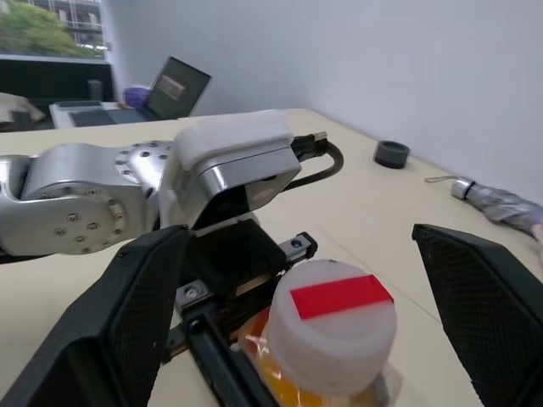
Tell me the distance between the wide screw cap at column 333, row 324 and the spot at column 476, row 280.
a. 4.0 cm b. 1.7 cm c. 6.1 cm d. 2.6 cm

a

Need depth of the wide screw cap at column 333, row 324 from the camera.
a. 41.3 cm b. 9.6 cm c. 85.8 cm d. 19.9 cm

b

Let me know the depth of the spot at column 176, row 205.
a. 24.8 cm b. 14.5 cm c. 8.5 cm

b

Work out how far the spot at column 156, row 253 is from the camera's viewpoint.
a. 7.8 cm b. 32.0 cm c. 15.8 cm d. 64.8 cm

a

At what distance from the camera does the spot at column 476, row 280 appear?
a. 7.4 cm b. 3.7 cm

a

What's the depth of the spot at column 401, row 165 in this frame?
a. 64.9 cm b. 40.9 cm

a

Which of the two, the spot at column 203, row 124 or the spot at column 241, row 309, is further from the camera?
a. the spot at column 241, row 309 b. the spot at column 203, row 124

a

